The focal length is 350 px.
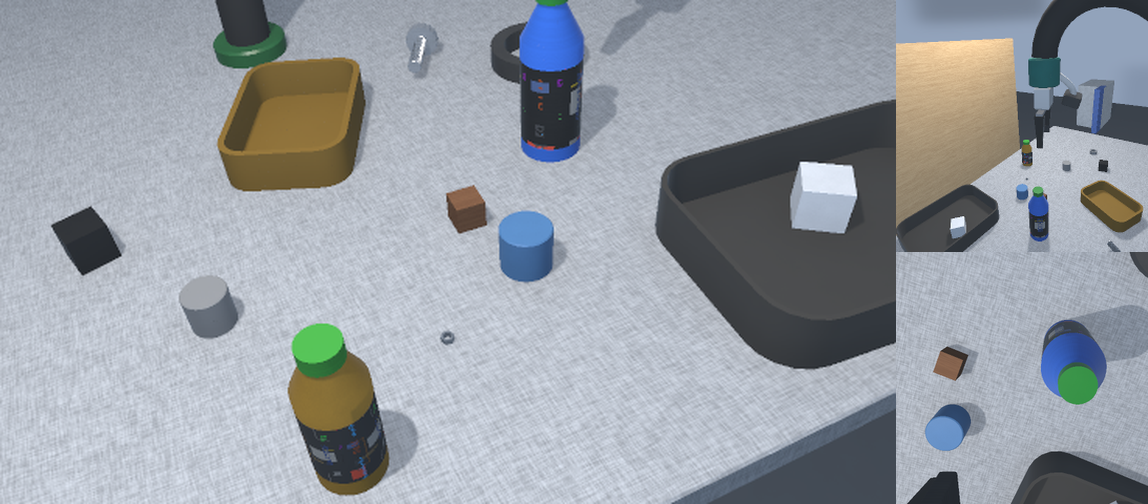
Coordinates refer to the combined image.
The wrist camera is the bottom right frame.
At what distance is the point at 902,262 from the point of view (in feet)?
1.335

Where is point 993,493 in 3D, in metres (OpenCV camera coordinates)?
(-0.039, 0.159, 0.484)

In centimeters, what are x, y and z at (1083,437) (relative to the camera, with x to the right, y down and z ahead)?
(8.1, 7.8, 45.0)

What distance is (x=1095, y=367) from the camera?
280mm

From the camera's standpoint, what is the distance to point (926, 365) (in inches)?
17.28

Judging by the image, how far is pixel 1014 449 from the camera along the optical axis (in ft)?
1.516

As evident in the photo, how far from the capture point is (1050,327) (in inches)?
16.02

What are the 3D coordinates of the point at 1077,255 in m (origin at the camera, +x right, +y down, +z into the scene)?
(0.063, -0.138, 0.388)

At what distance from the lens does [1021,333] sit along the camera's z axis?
41.8cm

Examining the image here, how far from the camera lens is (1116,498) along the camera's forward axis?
0.468 meters

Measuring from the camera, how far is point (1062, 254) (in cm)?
38.9

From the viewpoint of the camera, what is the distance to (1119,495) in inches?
16.18
